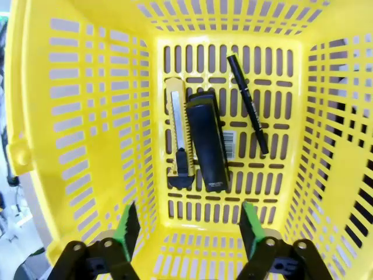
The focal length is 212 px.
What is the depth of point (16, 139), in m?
0.109
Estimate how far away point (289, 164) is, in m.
0.257
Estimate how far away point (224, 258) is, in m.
0.282
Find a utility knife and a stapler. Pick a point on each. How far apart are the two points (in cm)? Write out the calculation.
Utility knife: pixel (177, 136), depth ≈ 27.6 cm
Stapler: pixel (206, 143), depth ≈ 24.1 cm
Gap in the image plane ≈ 3.4 cm
Depth gap = 27.6 - 24.1 = 3.5 cm
Straight-line distance = sqrt(gap in the image plane^2 + depth gap^2) = sqrt(3.4^2 + 3.5^2) = 4.9 cm
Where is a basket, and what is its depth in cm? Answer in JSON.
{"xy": [88, 122], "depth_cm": 17.4}
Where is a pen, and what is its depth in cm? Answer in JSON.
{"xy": [247, 105], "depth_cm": 24.1}
